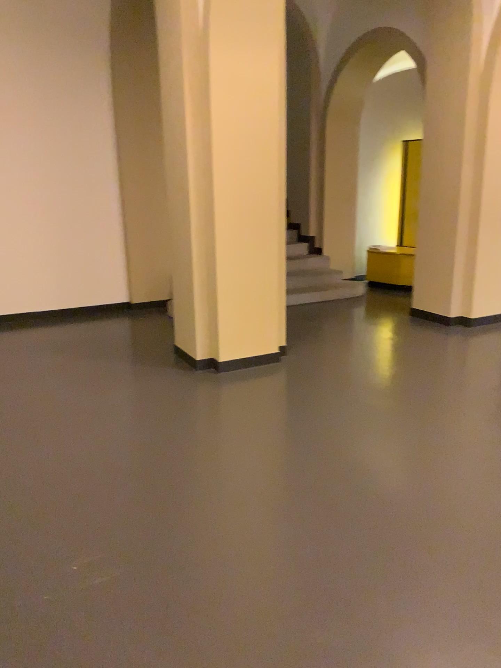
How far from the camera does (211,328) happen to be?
4.23 m

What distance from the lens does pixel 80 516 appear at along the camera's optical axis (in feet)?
8.01

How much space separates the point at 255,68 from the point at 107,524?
3.11m

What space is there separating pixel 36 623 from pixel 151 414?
5.66 ft

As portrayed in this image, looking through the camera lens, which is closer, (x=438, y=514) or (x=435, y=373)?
(x=438, y=514)

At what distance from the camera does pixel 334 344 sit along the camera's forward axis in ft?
16.3

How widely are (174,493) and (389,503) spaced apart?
995 mm

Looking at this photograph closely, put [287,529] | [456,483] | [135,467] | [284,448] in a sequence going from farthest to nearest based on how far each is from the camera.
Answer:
[284,448], [135,467], [456,483], [287,529]

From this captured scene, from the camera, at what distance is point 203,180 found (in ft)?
13.1

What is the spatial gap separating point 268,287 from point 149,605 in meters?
2.79

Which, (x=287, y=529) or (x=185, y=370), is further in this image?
(x=185, y=370)

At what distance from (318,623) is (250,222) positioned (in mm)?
2902

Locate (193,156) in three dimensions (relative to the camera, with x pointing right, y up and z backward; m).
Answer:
(-0.41, 1.23, -4.01)

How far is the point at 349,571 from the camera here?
2.10 metres

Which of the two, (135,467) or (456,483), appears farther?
(135,467)

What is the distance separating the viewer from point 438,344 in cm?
491

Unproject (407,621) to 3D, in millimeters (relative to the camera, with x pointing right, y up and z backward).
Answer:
(526, -982, -1852)

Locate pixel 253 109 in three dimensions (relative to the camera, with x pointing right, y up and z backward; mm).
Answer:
(26, 1539, -3938)

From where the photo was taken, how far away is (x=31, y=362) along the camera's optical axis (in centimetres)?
461

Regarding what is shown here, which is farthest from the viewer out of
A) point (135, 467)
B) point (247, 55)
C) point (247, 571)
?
point (247, 55)

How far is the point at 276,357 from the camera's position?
4.59 metres

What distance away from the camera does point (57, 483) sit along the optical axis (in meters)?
2.73

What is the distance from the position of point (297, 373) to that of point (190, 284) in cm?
108
